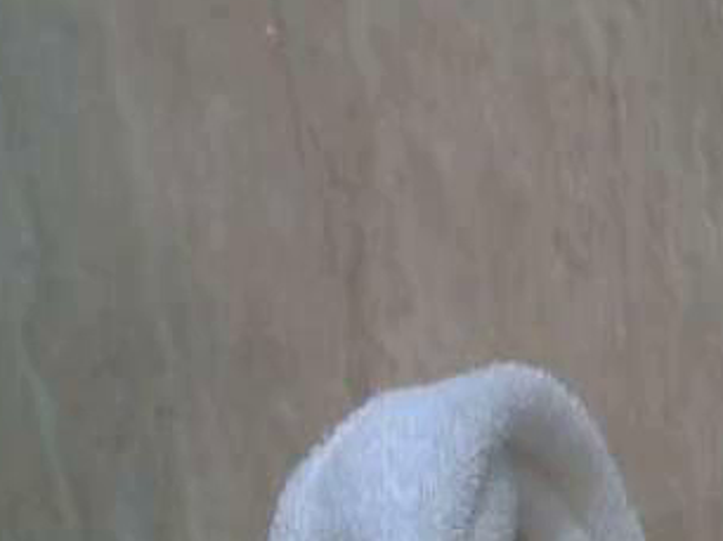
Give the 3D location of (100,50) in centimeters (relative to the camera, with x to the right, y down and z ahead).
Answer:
(-8.6, -5.4, 25.9)

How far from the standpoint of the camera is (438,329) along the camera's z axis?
26.3 centimetres

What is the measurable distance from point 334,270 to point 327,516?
3.05 inches

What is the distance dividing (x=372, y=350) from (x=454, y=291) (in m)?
0.03

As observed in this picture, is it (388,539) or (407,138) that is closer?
(388,539)

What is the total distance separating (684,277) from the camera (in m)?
0.27

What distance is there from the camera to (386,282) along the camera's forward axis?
0.862ft

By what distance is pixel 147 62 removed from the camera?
10.23 inches

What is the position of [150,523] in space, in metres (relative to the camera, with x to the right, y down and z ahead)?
(-0.073, 0.066, 0.261)

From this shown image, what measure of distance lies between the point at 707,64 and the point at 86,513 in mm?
244

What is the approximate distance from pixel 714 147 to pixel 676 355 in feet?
0.18

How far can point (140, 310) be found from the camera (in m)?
0.26

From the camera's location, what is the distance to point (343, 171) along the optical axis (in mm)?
262

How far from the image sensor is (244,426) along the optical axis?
0.26 m

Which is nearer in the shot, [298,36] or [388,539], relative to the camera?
[388,539]

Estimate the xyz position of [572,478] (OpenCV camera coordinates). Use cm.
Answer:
(5.6, 4.2, 19.9)

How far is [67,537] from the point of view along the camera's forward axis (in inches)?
10.24

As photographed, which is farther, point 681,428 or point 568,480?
point 681,428

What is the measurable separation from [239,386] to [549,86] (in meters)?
0.13

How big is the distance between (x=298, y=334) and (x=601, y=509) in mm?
110

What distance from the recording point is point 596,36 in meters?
0.26
